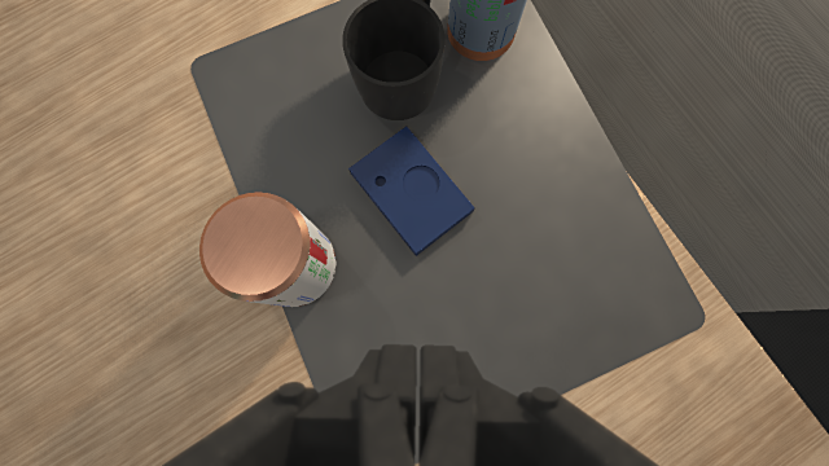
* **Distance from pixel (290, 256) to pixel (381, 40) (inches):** 9.3
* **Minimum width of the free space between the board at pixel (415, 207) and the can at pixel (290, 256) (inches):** 2.1
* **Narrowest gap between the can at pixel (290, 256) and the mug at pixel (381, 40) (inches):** 4.6
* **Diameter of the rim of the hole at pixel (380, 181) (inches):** 0.4
